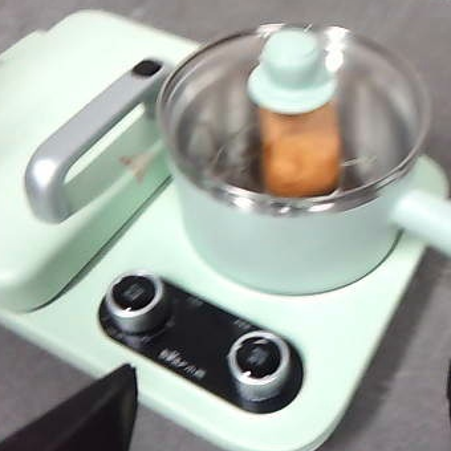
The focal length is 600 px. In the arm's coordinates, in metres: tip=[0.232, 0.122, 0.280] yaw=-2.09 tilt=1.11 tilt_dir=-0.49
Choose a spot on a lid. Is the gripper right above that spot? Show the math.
Lid: at (279, 66)
Spot straight below the gripper: below the image
Error right in the image ≈ -0.010 m
Error up in the image ≈ 0.221 m
Image right, in the arm's axes = (cos(yaw), sin(yaw)) = (cos(-2.09), sin(-2.09)) = (-0.496, -0.868)
Image up, in the arm's axes = (-sin(yaw), cos(yaw)) = (0.868, -0.496)
Move = error right × image right + error up × image up = -0.010 × (-0.496, -0.868) + 0.221 × (0.868, -0.496) = (0.197, -0.101) m
Target = tip + move = (0.232, 0.122) + (0.197, -0.101) = (0.429, 0.021) m
Distance to move = √(0.197² + (-0.101)²) = 0.221 m
Lined up (within 0.02 m)? 0.221 ≥ 0.02, so no
